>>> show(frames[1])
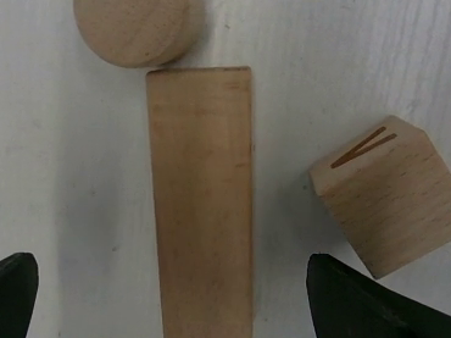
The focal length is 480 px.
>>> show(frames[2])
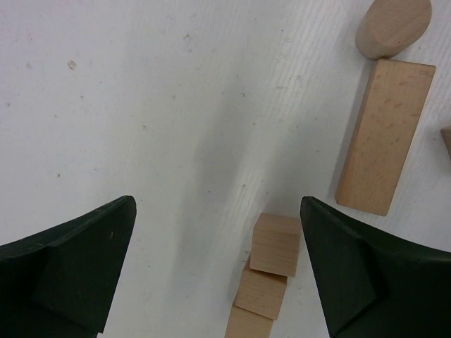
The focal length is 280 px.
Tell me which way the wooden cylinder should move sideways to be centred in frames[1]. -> right
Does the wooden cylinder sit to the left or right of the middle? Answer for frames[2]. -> right
